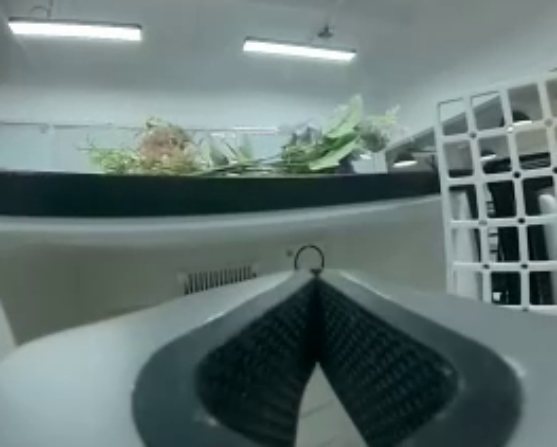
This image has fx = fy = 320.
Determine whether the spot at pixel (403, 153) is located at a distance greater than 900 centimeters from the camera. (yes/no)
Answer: No.
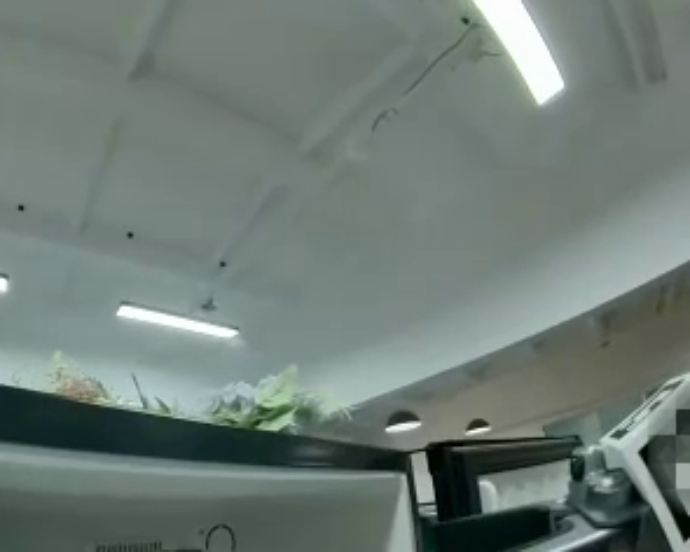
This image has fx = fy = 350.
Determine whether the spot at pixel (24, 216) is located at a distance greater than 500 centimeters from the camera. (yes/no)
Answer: No.
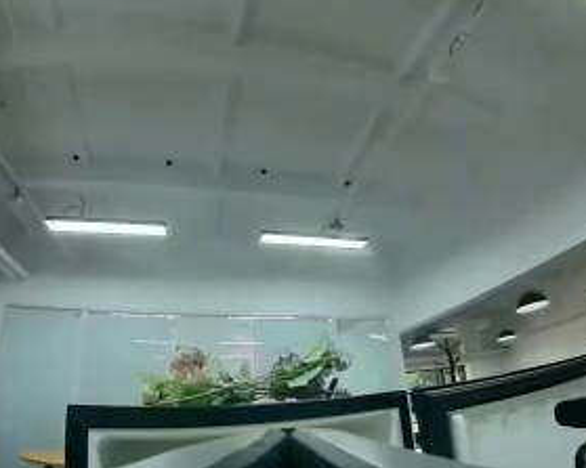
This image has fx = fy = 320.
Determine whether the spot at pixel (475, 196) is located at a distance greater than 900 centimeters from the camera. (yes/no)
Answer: No.
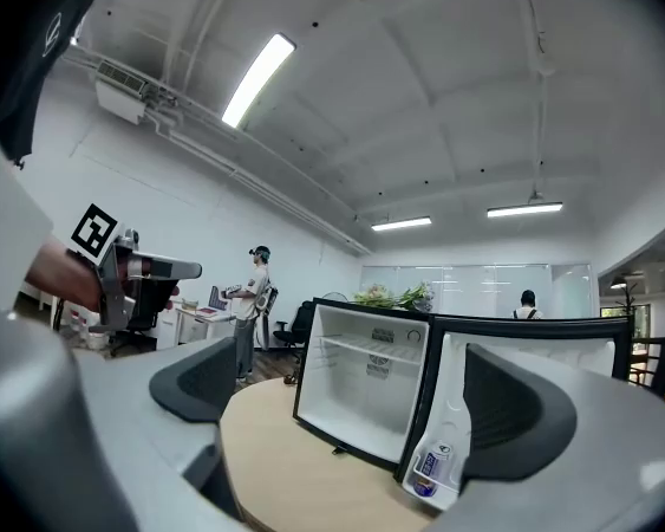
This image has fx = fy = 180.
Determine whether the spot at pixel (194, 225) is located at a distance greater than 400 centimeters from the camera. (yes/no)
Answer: No.
